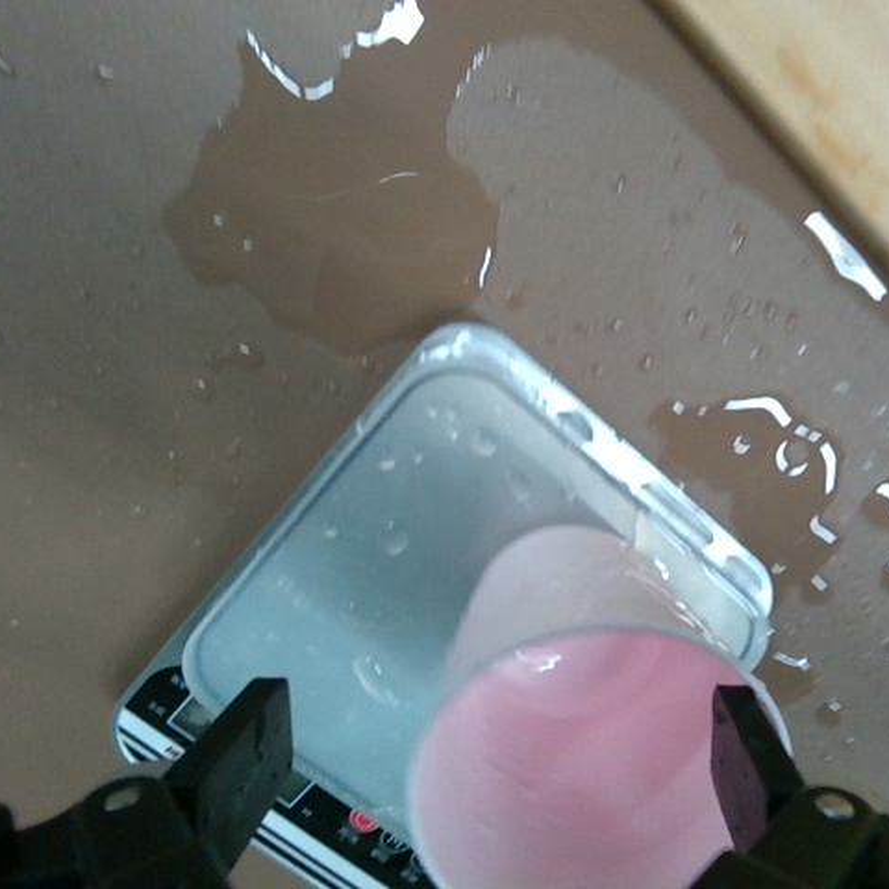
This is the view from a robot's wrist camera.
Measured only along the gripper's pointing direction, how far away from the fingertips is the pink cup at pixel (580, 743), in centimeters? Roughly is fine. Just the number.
3
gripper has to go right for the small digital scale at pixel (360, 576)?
No
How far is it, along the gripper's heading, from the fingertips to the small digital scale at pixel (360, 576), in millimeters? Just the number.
55
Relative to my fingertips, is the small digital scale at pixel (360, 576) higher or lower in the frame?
Higher
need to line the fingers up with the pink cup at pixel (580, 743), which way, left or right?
right
